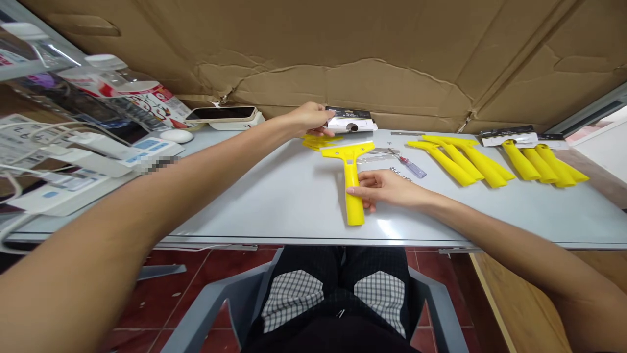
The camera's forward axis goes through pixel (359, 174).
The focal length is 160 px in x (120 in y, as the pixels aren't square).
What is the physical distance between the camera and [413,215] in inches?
10.98

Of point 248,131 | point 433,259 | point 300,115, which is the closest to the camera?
point 248,131

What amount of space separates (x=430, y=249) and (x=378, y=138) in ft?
3.385

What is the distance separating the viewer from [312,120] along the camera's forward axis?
281 mm

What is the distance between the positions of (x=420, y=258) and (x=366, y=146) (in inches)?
41.98

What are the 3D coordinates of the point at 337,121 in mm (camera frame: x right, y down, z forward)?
(-49, -161, 356)

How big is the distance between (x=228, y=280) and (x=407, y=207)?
52.1cm

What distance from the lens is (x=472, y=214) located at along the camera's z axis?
22.1cm

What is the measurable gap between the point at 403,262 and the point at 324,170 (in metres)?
0.448

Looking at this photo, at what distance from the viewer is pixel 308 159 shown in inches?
13.98

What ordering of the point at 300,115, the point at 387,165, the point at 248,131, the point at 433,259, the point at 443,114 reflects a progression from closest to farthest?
1. the point at 248,131
2. the point at 300,115
3. the point at 387,165
4. the point at 443,114
5. the point at 433,259

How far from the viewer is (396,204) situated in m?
0.226

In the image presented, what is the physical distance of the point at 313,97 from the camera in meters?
0.403

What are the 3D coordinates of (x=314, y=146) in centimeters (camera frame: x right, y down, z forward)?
(-10.8, -9.3, 38.1)

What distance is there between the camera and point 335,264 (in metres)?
0.502

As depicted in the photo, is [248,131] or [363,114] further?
[363,114]

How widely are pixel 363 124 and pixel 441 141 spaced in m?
0.210

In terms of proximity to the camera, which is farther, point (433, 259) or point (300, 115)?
point (433, 259)

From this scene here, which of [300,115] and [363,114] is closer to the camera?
[300,115]

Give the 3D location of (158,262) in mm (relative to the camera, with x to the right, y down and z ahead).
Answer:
(-1053, 610, 828)

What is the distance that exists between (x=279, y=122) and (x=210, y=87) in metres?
0.320

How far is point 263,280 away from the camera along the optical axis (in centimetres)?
50.3

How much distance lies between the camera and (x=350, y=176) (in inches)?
10.72
